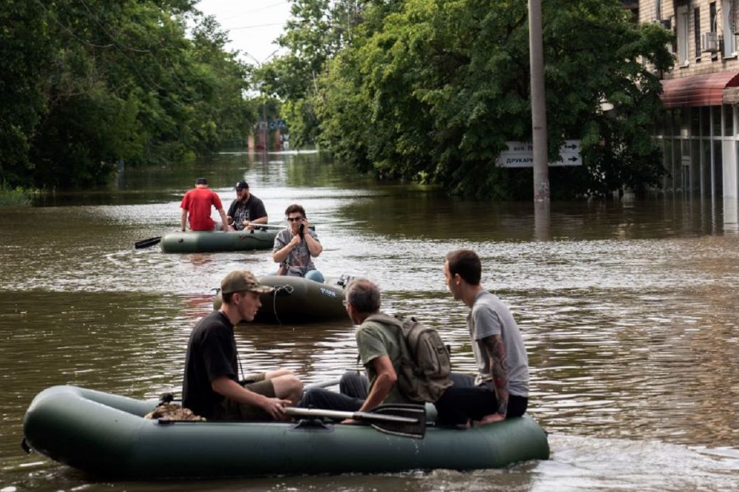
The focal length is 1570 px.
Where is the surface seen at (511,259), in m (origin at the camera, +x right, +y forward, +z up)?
(2.33, 25.82, -0.22)

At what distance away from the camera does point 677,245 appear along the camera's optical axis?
27.9 metres

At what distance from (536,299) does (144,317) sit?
4824 millimetres

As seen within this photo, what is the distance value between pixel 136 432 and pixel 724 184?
36.9 m

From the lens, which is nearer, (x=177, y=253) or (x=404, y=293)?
(x=404, y=293)

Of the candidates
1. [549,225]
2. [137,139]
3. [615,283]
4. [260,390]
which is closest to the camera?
[260,390]

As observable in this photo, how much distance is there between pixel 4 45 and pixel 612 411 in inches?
1514

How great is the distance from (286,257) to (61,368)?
4.34 meters

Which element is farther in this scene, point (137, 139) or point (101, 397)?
point (137, 139)

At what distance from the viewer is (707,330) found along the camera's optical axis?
15949 millimetres

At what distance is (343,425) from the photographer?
9526mm

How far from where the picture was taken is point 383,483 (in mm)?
9270

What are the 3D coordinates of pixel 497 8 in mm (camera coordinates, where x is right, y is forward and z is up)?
(3793, 46553, 7024)

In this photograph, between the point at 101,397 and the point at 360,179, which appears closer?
the point at 101,397

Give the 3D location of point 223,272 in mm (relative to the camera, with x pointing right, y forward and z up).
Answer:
(-2277, 24527, -407)

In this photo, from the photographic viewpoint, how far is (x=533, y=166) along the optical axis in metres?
45.5

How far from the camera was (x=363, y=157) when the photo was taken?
76613mm

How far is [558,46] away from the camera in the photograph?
154 feet

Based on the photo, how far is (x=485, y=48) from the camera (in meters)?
46.8

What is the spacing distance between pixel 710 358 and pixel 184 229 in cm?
1636

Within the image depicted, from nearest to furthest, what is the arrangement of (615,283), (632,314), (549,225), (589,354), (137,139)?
(589,354)
(632,314)
(615,283)
(549,225)
(137,139)

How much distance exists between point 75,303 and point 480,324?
1163 centimetres

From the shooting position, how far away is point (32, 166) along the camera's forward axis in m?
56.7
